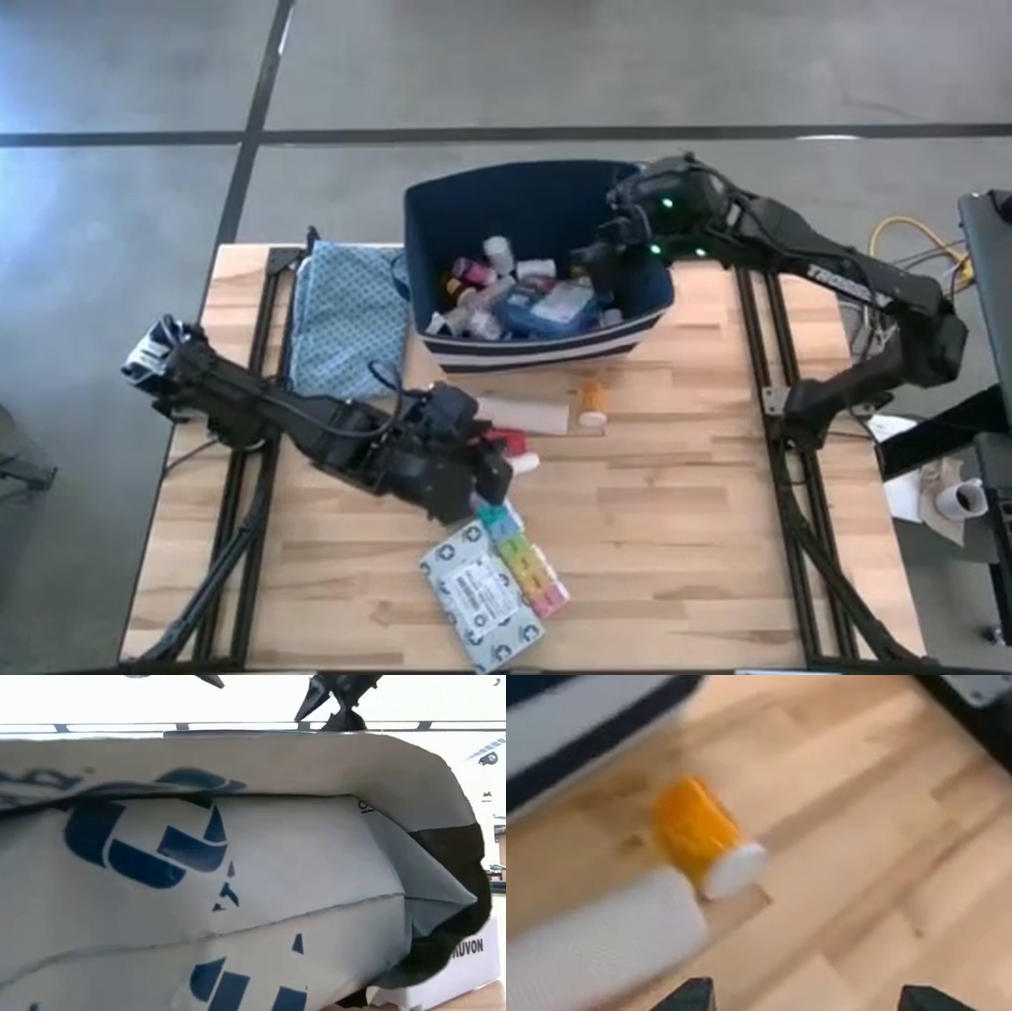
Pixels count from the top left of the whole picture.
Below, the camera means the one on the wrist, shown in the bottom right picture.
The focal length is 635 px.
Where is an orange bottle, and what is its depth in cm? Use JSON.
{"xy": [696, 832], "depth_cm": 38.8}
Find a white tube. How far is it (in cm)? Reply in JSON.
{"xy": [539, 992], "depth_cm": 30.4}
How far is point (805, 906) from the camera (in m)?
0.423
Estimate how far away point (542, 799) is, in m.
0.392
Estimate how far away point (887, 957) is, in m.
0.424
